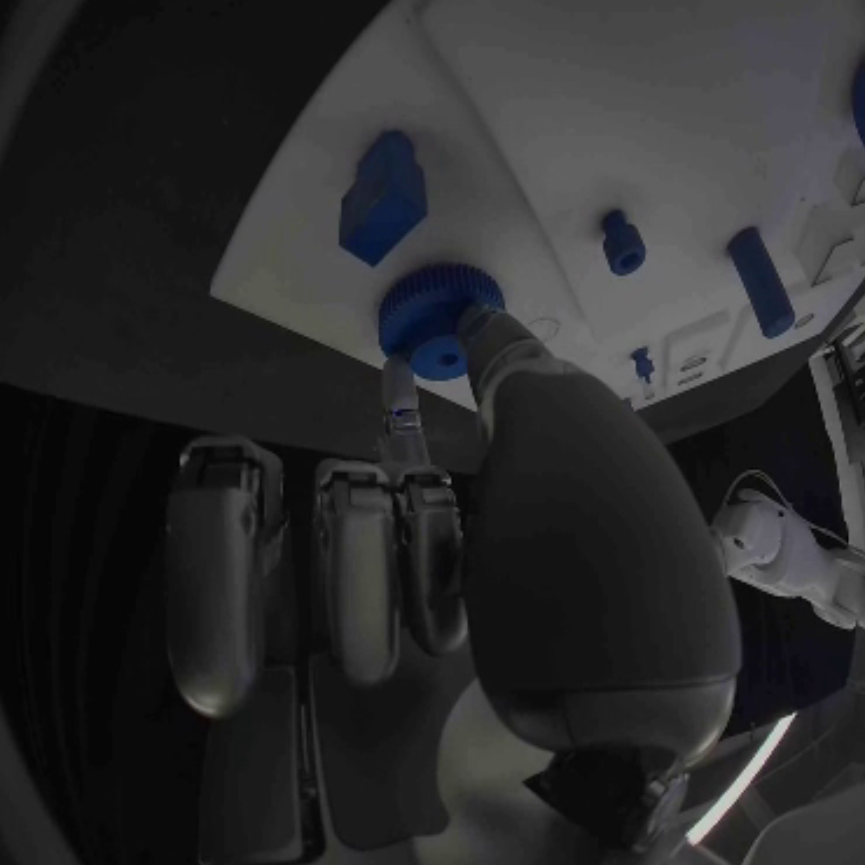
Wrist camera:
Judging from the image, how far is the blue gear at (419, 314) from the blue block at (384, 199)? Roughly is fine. approx. 7 cm
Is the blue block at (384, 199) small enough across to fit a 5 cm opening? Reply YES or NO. YES
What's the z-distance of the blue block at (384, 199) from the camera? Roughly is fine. approx. 6 cm
